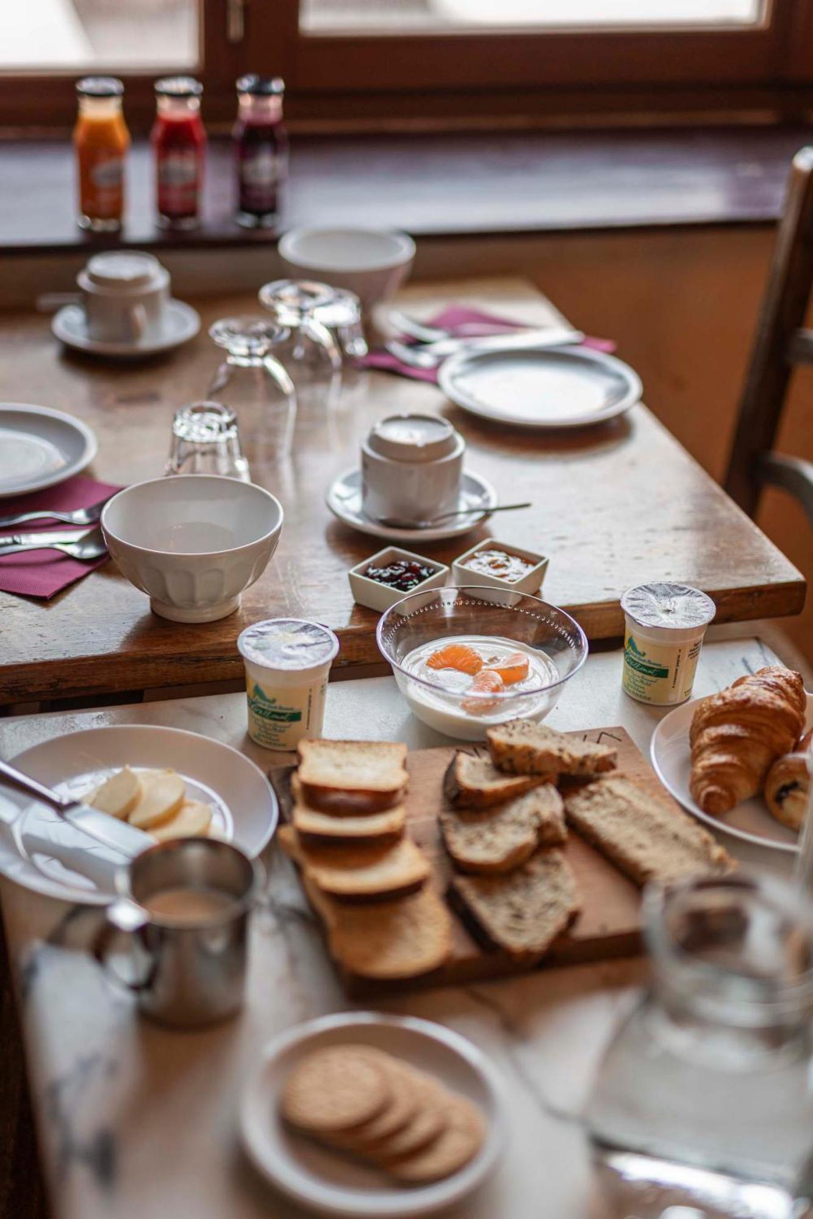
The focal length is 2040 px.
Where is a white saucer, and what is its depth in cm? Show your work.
Pixel: (452, 528)
Endpoints: (327, 506), (493, 507)
Size in pixels = sqrt((493 - 327)**2 + (507 - 506)**2) = 166 px
Real size ~ 13.9 cm
Depth = focal length * real size / size in pixels = 2040 * 13.9 / 166 = 170.8 cm
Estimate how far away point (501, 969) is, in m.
1.26
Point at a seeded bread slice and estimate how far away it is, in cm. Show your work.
Pixel: (642, 831)
Endpoints: (568, 795), (726, 870)
Size in pixels = sqrt((726 - 568)**2 + (870 - 795)**2) = 175 px
Real size ~ 11.5 cm
Depth = focal length * real size / size in pixels = 2040 * 11.5 / 175 = 134.1 cm
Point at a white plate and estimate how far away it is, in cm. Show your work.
Pixel: (541, 385)
Endpoints: (438, 380), (641, 390)
Size in pixels = sqrt((641 - 438)**2 + (390 - 380)**2) = 203 px
Real size ~ 19.5 cm
Depth = focal length * real size / size in pixels = 2040 * 19.5 / 203 = 196.0 cm
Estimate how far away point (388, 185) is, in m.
2.30
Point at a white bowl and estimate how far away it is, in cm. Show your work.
Pixel: (192, 541)
Endpoints: (107, 541), (277, 541)
Size in pixels = 277 - 107 = 170 px
Real size ~ 13.1 cm
Depth = focal length * real size / size in pixels = 2040 * 13.1 / 170 = 157.2 cm
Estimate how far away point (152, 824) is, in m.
1.33
